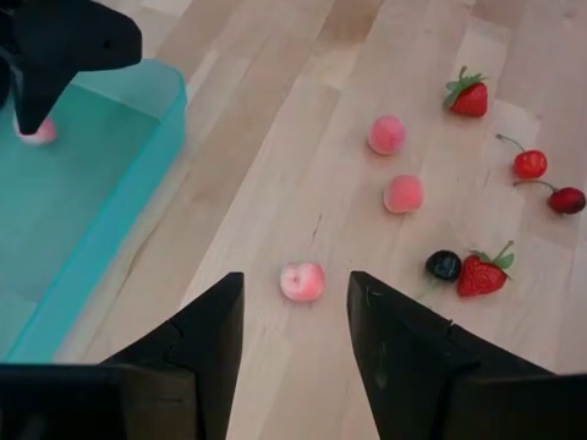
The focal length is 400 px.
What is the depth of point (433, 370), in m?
0.062
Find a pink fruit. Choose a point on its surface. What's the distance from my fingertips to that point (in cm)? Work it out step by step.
Where the fingertips would meet: pixel (294, 293), depth ≈ 11.0 cm
Pink fruit: pixel (302, 281), depth ≈ 29.3 cm
Forward = object depth − fingertip depth = 29.3 − 11.0 = 18.3 cm
Right of the fingertips ≈ 2.3 cm
Down from the fingertips ≈ 2.3 cm
Straight-line distance = √(forward² + right² + down²) = √(18.3² + 2.3² + 2.3²) = 18.6 cm
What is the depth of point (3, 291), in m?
0.307
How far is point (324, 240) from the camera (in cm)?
33.1
